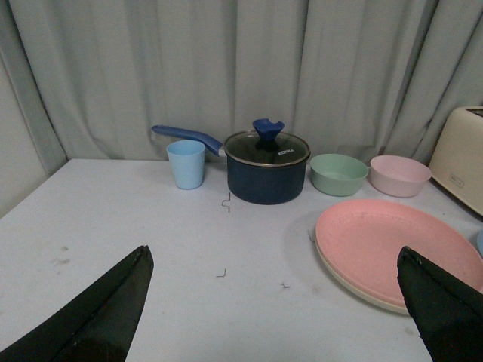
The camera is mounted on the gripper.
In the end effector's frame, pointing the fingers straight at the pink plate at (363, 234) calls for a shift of 19 cm to the right and 25 cm down.
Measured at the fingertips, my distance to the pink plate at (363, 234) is 45 cm.
